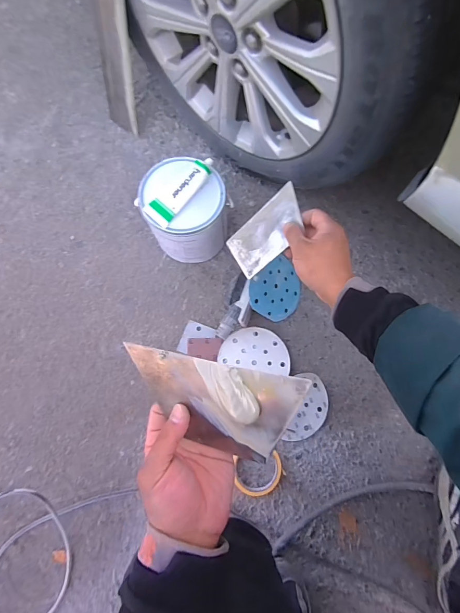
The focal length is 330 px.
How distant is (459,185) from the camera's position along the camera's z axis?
38.0cm

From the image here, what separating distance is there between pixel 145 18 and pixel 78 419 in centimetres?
76.6

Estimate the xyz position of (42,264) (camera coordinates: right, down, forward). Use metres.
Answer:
(-0.410, -0.097, 0.752)

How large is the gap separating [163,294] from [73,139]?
468mm

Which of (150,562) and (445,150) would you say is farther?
(445,150)

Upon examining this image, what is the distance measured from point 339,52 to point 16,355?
774mm

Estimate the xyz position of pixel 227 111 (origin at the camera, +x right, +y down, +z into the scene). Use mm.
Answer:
(-3, -393, 631)

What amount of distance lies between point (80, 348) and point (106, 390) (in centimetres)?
10.4

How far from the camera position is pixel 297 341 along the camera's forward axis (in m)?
0.697

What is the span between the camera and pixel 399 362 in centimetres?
32.8

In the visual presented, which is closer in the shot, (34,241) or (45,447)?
(45,447)

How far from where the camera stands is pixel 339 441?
65.9cm

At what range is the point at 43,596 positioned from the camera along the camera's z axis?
2.081 feet

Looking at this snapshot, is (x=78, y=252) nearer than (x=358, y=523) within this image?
No

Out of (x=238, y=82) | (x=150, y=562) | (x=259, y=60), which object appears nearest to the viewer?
(x=150, y=562)

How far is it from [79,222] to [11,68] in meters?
0.496

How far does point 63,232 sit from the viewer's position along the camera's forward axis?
0.761 m

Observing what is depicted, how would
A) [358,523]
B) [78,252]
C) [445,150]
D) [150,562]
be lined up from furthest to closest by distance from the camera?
[78,252] > [358,523] > [445,150] > [150,562]

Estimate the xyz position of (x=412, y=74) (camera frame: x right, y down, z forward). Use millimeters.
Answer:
(214, -271, 348)

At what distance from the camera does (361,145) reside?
45.8cm

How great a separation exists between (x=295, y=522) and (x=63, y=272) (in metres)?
0.695

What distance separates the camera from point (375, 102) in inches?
15.09

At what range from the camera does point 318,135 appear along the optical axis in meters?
0.504
